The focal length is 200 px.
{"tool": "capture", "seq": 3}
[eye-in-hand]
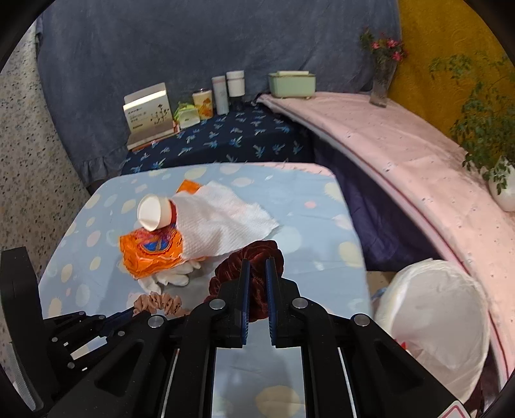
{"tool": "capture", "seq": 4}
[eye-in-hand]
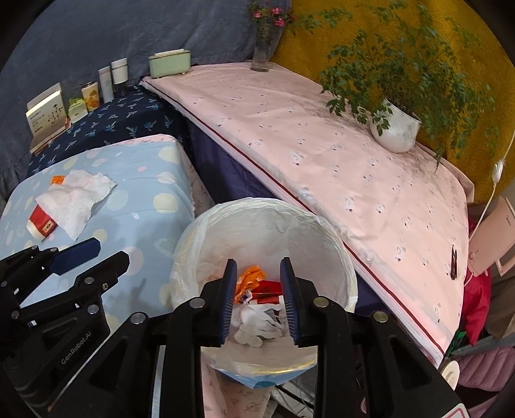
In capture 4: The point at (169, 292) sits 22cm from the camera.
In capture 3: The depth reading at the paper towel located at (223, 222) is 27cm.
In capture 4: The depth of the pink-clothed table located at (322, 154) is 39cm.
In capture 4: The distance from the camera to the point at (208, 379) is 17cm.
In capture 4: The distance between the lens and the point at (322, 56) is 69cm.
